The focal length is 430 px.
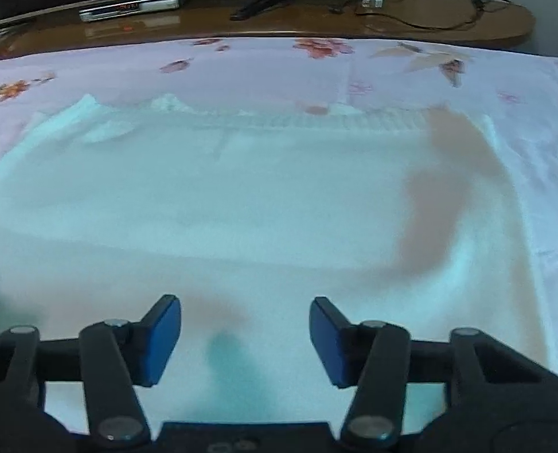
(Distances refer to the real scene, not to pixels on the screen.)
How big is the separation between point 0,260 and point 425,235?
0.262m

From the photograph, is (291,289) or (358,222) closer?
(291,289)

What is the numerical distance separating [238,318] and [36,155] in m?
0.245

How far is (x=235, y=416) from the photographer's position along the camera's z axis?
165 mm

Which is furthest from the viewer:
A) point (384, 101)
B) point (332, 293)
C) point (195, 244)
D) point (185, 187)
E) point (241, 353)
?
point (384, 101)

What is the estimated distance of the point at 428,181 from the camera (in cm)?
26.7

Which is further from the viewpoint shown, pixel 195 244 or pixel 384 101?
pixel 384 101

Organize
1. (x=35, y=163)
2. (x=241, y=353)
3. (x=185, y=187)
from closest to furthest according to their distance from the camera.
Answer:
1. (x=241, y=353)
2. (x=185, y=187)
3. (x=35, y=163)

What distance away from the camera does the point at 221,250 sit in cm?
23.5

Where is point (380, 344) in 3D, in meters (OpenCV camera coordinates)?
(0.022, 0.025, 0.088)

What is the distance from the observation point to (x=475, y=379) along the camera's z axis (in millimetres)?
72

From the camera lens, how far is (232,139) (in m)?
0.320

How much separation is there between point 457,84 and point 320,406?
1.146 feet

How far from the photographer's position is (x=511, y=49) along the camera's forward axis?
781mm

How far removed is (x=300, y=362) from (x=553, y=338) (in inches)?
5.14

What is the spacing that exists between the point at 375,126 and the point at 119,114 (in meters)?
0.225

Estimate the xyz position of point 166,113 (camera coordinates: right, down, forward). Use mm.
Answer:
(-98, -99, 356)

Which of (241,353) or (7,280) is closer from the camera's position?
(241,353)

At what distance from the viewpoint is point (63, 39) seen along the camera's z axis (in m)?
0.922

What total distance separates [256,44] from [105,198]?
0.305 m

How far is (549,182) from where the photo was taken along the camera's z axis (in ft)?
0.895

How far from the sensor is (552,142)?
12.24 inches

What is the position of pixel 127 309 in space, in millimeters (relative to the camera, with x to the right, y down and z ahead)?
(-77, 43, 206)
